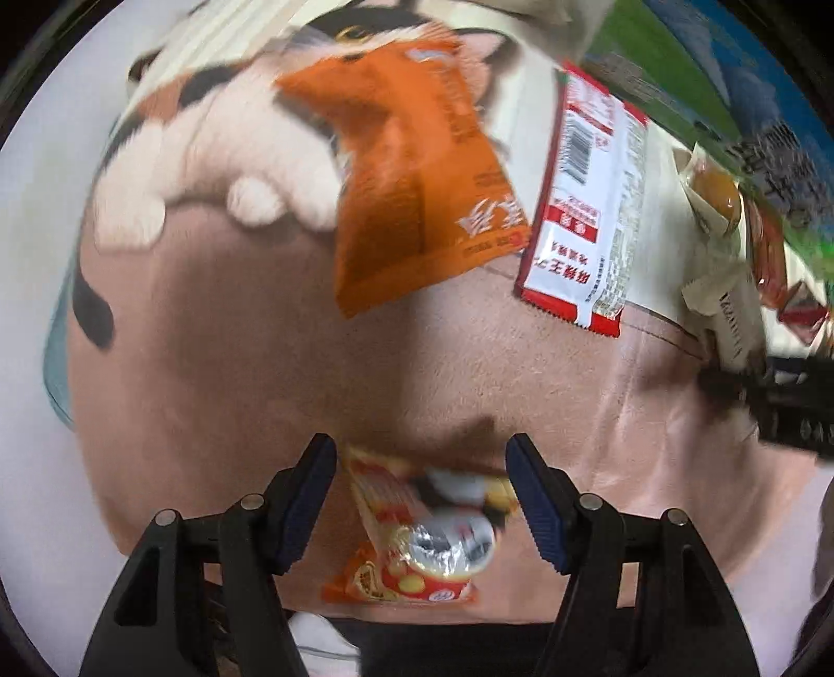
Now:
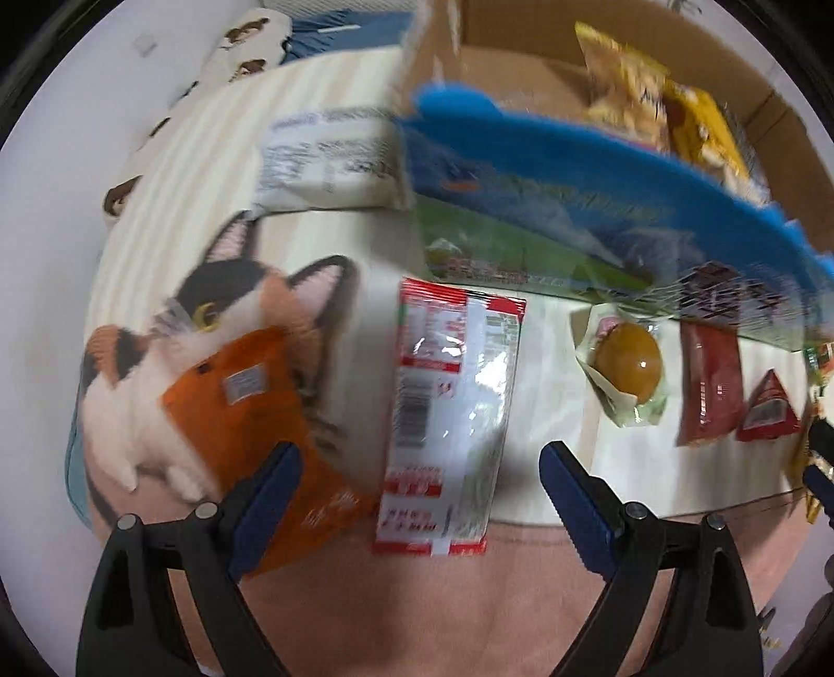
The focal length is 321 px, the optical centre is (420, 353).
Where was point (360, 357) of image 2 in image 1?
[522, 101]
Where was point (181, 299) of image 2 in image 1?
[313, 24]
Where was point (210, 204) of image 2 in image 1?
out of view
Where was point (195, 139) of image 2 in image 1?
out of view
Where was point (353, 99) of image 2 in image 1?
out of view
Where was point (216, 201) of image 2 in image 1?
out of view
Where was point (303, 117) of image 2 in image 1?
out of view
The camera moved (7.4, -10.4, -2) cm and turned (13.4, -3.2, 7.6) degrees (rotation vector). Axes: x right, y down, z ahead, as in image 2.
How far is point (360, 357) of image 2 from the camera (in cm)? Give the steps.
Match in image 1: (522, 101)
Lens distortion: too large to triangulate
Estimated depth ≈ 16.2 cm
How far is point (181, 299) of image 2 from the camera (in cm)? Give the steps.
Match in image 1: (313, 24)
Lens distortion: too large to triangulate
Estimated depth ≈ 15.3 cm
